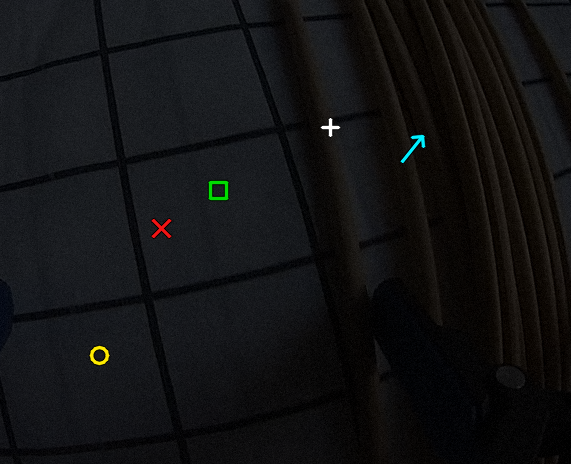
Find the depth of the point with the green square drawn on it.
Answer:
roughly 4.8 inches
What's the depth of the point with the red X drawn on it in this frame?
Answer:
roughly 4.6 inches
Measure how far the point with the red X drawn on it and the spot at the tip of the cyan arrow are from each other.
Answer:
roughly 3.4 inches
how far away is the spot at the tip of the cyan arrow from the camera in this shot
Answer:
roughly 5.4 inches
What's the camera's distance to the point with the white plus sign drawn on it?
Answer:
roughly 5.1 inches
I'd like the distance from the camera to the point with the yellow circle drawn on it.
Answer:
roughly 4.2 inches
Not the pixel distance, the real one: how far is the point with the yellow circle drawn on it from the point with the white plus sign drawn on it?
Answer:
roughly 3.6 inches
